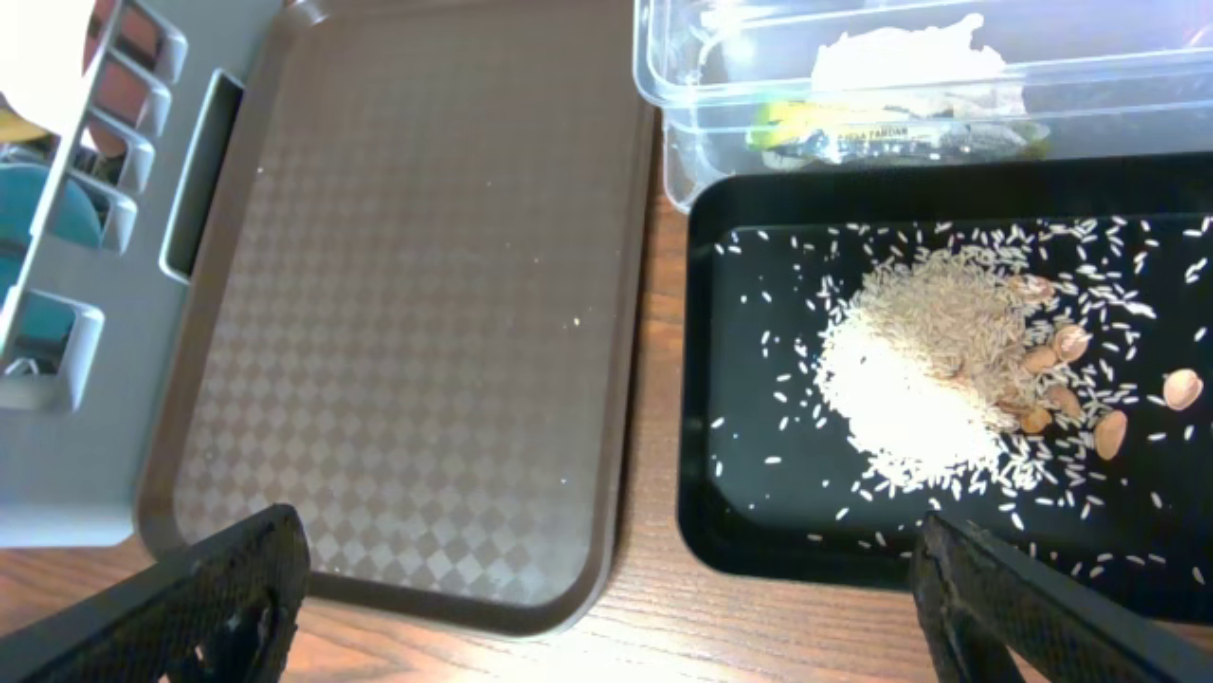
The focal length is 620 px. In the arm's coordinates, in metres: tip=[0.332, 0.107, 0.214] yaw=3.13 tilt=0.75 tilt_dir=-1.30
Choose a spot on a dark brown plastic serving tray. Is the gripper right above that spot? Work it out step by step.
Dark brown plastic serving tray: at (398, 395)
Going straight down, the gripper lands at: (713, 537)
Offset right in the picture ≈ -0.179 m
Offset up in the picture ≈ 0.076 m
Picture right, in the arm's axes = (cos(yaw), sin(yaw)) = (cos(3.13), sin(3.13)) = (-1.000, 0.012)
Picture up, in the arm's axes = (-sin(yaw), cos(yaw)) = (-0.012, -1.000)
Move = offset right × picture right + offset up × picture up = -0.179 × (-1.000, 0.012) + 0.076 × (-0.012, -1.000) = (0.178, -0.078) m
Target = tip + move = (0.332, 0.107) + (0.178, -0.078) = (0.510, 0.029) m
Length of the move = √(0.178² + (-0.078)²) = 0.194 m
Lined up (within 0.02 m)? 0.194 ≥ 0.02, so no
